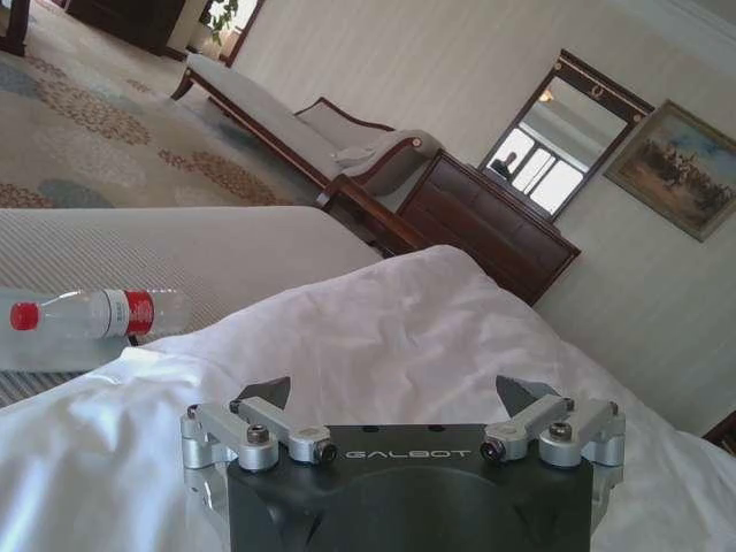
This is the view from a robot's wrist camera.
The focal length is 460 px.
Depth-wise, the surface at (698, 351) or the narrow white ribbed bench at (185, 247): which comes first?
the narrow white ribbed bench at (185, 247)
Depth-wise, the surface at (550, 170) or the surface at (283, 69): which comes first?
the surface at (550, 170)
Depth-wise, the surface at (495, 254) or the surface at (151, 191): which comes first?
the surface at (151, 191)
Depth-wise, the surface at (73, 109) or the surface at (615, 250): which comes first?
the surface at (73, 109)
